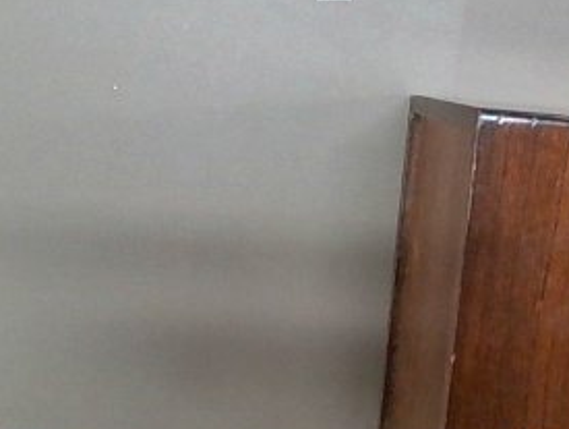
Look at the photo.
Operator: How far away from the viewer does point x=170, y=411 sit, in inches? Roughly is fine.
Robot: Point x=170, y=411 sits about 23 inches away.
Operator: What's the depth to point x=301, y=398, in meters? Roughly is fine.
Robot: 0.58 meters.
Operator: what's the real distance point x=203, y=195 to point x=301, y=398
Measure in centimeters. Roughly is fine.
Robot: I'd say 16 centimeters.
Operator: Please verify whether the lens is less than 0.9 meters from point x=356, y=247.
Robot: yes
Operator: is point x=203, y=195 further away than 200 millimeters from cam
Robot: yes
